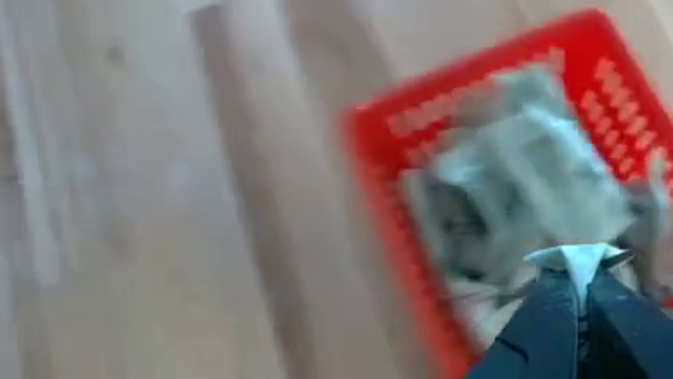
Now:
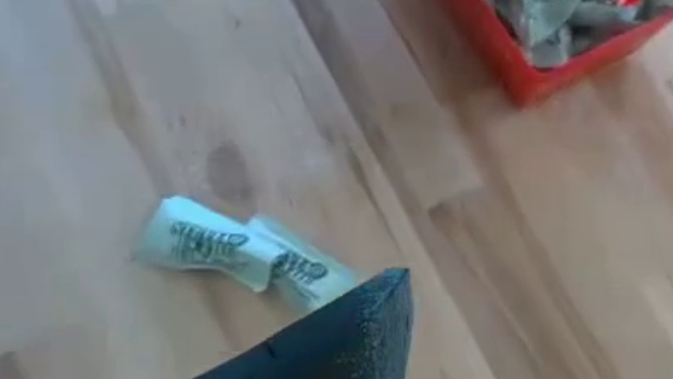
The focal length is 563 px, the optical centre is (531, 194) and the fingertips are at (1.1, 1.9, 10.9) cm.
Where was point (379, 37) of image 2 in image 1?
[355, 330]
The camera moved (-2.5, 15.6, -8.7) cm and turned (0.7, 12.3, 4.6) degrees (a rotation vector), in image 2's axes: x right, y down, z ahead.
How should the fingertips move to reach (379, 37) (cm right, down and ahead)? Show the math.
Match in image 1: (355, 330)
Lens distortion: small
Without the rotation = (355, 330) rotated by (-0.7, -12.3, -4.6) degrees = (223, 371)
Disparity in y = 371 - 37 = 334 px
Pixels from centre = 371 - 194 = 177 px
Depth = (focal length * move down - pixels from centre * move ahead) / disparity = (563 * 15.6 - 177 * (-8.7)) / 334 = (8782.8 - (-1539.9)) / 334 = 10322.7 / 334 = 30.9 cm
Right of the camera = (x - centre x) * depth / focal length = (379 - 531) * 30.9 / 563 = -8.3 cm
Down from the camera = (y - centre y) * depth / focal length = (37 - 194) * 30.9 / 563 = -8.6 cm
Offset = (right, down, depth) - fingertips = (-8.3, -8.6, 30.9) - (1.1, 1.9, 10.9) = (-9.4, -10.5, 20.0) cm
Between the fingers? no
